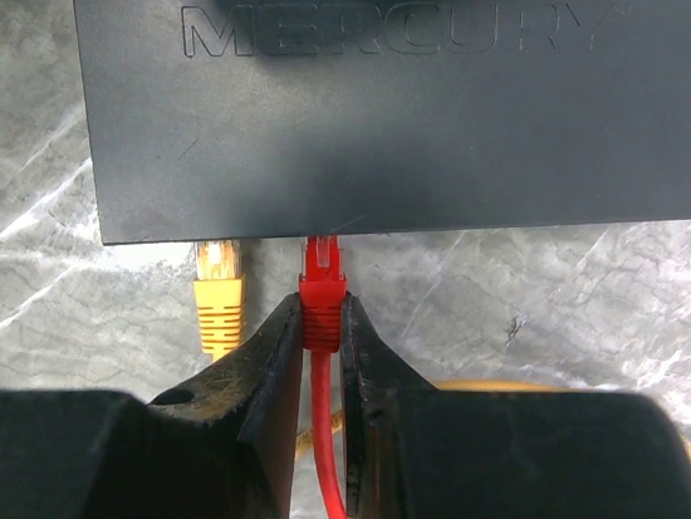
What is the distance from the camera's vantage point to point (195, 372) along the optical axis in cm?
15.9

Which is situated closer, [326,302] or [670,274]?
[326,302]

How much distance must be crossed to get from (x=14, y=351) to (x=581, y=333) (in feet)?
0.603

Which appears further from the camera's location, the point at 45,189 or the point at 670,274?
the point at 670,274

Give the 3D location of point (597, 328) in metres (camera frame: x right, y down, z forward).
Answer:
(0.085, 0.023, 0.169)

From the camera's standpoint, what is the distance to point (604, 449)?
3.2 cm

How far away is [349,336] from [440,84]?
6.5cm

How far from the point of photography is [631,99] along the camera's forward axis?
0.126 m

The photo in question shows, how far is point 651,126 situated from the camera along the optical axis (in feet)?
0.418

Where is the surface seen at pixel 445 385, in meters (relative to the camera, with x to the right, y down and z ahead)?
(0.034, 0.042, 0.168)

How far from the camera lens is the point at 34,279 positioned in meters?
0.148

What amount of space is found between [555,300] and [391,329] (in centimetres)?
5.6

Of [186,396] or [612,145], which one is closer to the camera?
[186,396]

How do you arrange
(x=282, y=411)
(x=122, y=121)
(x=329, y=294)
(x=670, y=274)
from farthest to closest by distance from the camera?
(x=670, y=274) → (x=329, y=294) → (x=122, y=121) → (x=282, y=411)

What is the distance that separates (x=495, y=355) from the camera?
167 millimetres

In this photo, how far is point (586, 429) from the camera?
1.30 inches

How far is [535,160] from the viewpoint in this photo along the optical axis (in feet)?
0.416

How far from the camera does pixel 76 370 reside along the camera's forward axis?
156 mm

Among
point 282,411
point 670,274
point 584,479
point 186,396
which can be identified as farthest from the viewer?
point 670,274

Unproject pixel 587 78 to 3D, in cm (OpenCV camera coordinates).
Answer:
(6.1, -4.6, 12.3)

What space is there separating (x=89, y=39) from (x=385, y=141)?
0.241ft

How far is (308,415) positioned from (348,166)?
0.087 metres

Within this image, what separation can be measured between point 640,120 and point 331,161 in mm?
81
